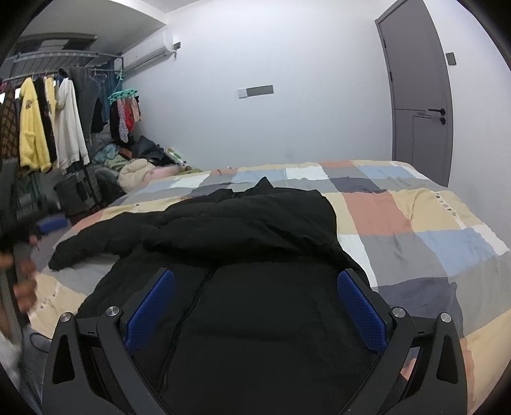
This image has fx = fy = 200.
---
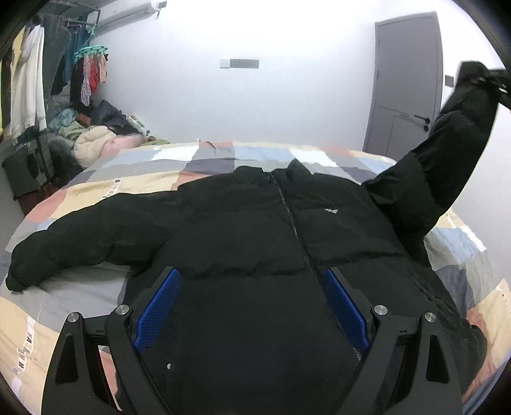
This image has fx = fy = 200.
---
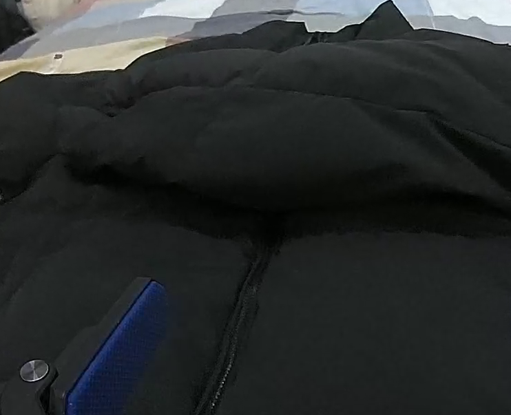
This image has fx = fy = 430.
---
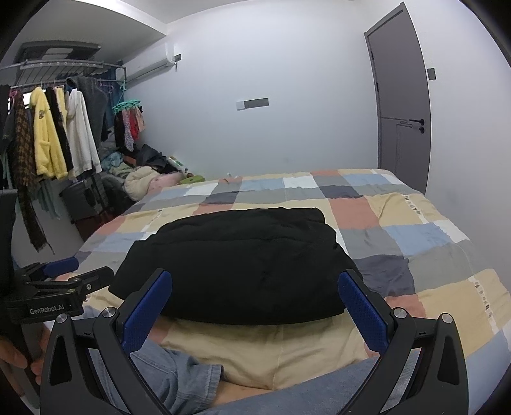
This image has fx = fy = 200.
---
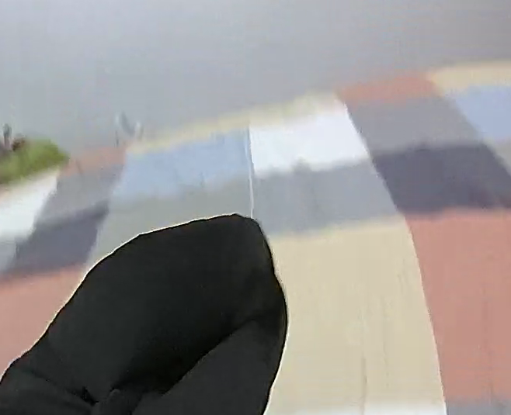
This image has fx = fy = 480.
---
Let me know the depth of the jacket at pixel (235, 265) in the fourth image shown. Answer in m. About 0.35 meters
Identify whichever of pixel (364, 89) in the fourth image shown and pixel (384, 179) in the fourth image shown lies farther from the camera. Pixel (364, 89) in the fourth image shown
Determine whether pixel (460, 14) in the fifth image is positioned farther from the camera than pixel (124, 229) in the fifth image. Yes
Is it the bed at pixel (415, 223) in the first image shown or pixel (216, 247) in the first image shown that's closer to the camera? Pixel (216, 247) in the first image shown
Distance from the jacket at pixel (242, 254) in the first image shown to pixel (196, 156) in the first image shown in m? About 1.90 meters
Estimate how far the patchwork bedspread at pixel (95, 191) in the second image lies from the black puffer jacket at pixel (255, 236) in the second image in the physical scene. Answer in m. About 0.57 meters
